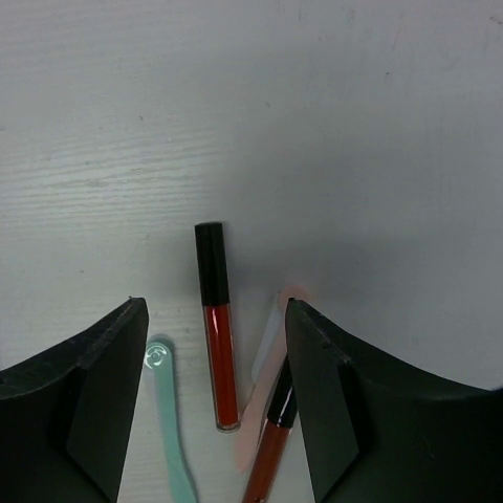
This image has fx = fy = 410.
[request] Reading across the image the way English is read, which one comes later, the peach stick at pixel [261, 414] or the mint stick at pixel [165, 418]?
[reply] the peach stick
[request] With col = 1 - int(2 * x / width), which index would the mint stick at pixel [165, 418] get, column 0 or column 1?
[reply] column 1
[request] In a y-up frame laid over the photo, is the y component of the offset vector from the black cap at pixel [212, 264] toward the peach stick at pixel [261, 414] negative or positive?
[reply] negative
